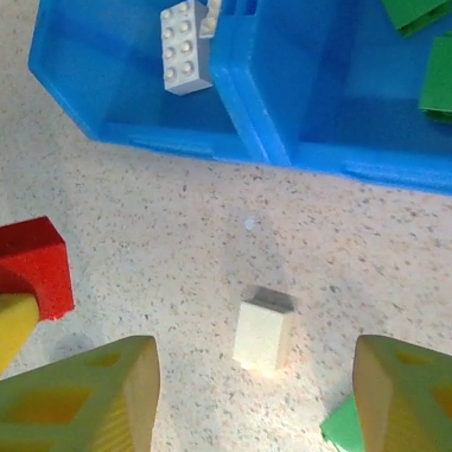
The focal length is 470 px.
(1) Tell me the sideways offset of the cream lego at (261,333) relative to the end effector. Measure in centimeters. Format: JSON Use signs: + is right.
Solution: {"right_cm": 0.6}
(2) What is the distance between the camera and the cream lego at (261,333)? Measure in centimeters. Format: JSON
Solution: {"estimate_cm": 29.4}
